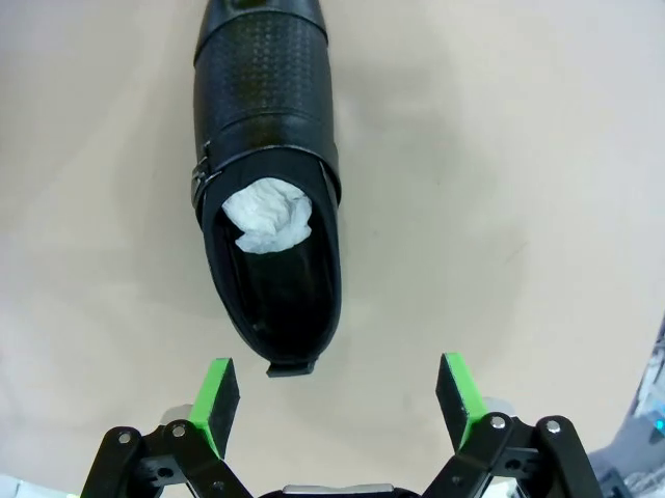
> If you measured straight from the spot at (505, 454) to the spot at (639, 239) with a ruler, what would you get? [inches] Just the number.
13.9
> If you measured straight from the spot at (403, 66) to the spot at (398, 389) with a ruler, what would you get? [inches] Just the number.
10.4
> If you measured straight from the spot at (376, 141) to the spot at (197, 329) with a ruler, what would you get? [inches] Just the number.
7.8
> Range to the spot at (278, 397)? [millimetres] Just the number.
312
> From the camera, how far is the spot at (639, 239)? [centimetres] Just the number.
29.6
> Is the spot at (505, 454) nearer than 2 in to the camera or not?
No
